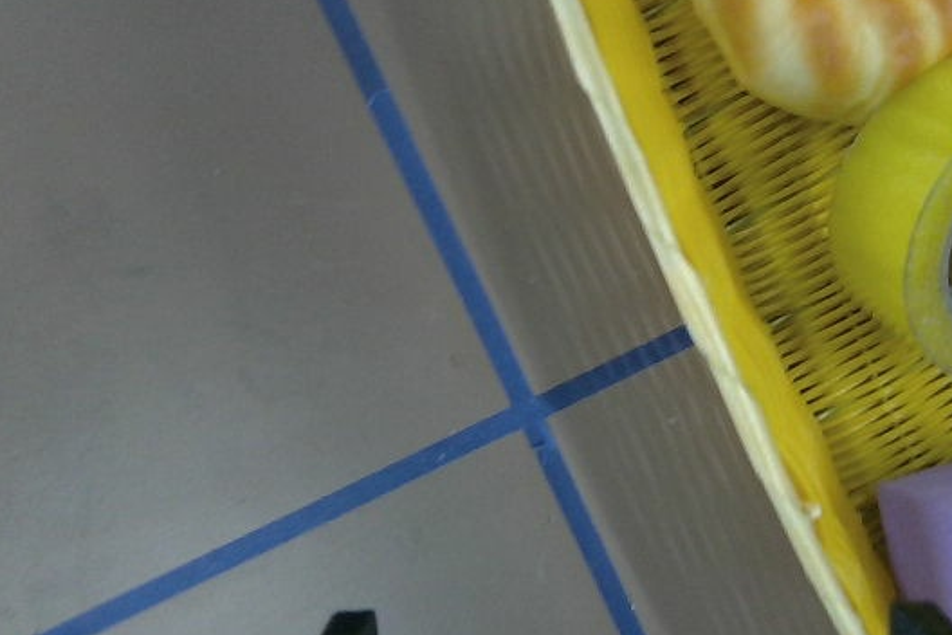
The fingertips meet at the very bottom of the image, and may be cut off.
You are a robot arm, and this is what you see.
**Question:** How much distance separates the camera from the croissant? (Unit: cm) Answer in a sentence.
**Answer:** The camera is 28.8 cm from the croissant.

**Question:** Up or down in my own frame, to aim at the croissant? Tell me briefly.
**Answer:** Should be up.

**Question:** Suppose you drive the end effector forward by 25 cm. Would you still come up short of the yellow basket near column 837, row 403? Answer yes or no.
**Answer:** no

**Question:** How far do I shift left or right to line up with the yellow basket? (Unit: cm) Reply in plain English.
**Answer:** 9.8 cm to the right to line up with the yellow basket.

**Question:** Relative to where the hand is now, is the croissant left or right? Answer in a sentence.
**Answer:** That's right.

